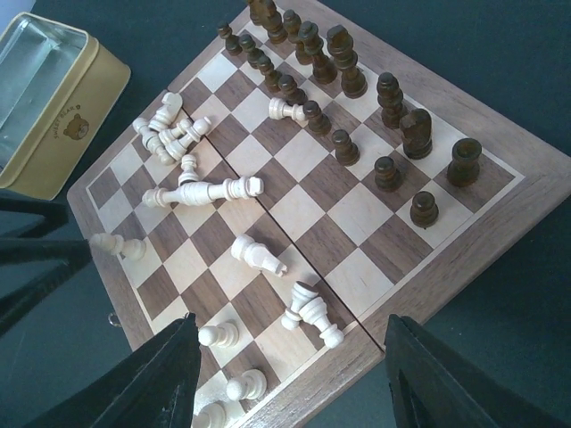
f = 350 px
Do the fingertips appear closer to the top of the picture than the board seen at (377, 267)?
No.
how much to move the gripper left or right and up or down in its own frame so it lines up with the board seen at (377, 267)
2.0 in right, then 1.8 in down.
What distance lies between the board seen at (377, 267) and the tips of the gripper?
4.7 in.
